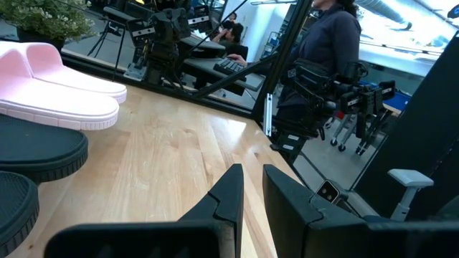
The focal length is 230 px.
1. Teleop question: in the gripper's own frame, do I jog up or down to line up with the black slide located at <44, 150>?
down
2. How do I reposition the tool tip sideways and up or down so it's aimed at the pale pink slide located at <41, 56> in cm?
32.1 centimetres to the left / 4.3 centimetres up
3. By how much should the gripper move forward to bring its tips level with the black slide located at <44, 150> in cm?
9.5 centimetres
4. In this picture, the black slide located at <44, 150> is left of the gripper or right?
left
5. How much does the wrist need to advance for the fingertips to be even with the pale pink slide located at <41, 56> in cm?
29.8 centimetres
